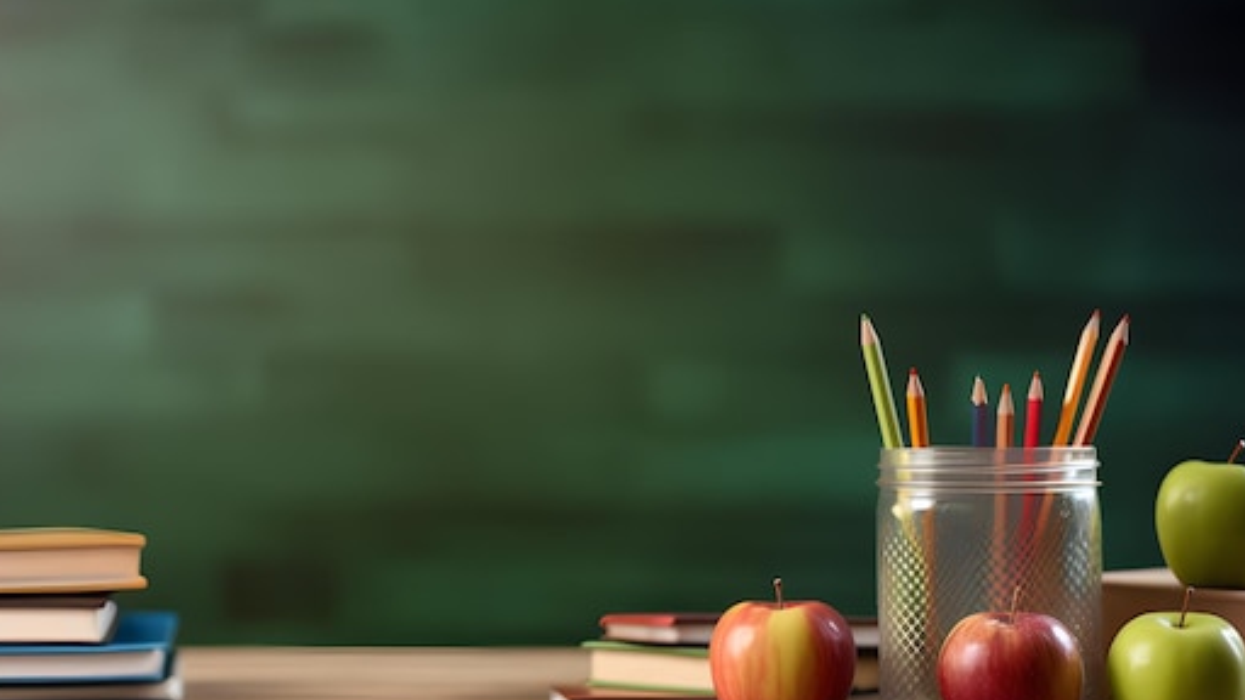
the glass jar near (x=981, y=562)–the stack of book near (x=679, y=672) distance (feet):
0.6
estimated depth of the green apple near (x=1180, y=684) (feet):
4.4
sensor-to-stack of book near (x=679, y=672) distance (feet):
4.9
